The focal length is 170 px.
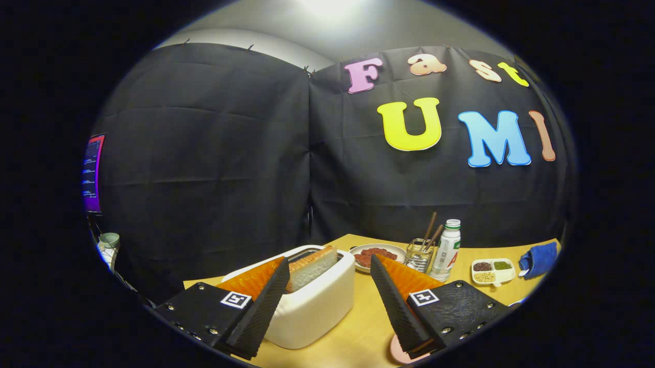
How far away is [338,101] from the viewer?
838mm

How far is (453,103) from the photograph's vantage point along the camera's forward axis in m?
0.48

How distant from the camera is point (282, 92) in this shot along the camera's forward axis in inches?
30.77

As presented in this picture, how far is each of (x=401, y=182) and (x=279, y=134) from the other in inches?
24.94

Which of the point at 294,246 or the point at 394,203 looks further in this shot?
the point at 294,246

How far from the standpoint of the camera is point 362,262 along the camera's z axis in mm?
454

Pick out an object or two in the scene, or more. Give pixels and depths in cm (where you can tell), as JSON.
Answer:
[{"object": "white bottle", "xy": [446, 250], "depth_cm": 27.3}, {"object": "blue cloth", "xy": [538, 259]}, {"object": "plate", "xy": [365, 259], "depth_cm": 48.0}, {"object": "wooden table", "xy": [365, 333]}, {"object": "white toaster", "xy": [316, 302], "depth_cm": 15.2}, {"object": "small divided dish", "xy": [493, 270]}]

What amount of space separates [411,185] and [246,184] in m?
0.70

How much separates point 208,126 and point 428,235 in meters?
0.94

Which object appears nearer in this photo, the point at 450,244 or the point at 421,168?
the point at 450,244

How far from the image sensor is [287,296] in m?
0.14

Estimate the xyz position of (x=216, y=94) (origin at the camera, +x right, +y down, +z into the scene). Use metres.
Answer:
(-0.521, -0.483, 0.523)

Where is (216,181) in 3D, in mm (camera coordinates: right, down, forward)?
(-452, -11, 564)

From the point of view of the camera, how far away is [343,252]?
0.27 meters

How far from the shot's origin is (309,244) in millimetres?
936

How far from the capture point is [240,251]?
0.61 metres

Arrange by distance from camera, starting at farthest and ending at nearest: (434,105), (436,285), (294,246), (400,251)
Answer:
(294,246) > (434,105) > (400,251) > (436,285)

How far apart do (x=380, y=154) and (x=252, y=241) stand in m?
0.74
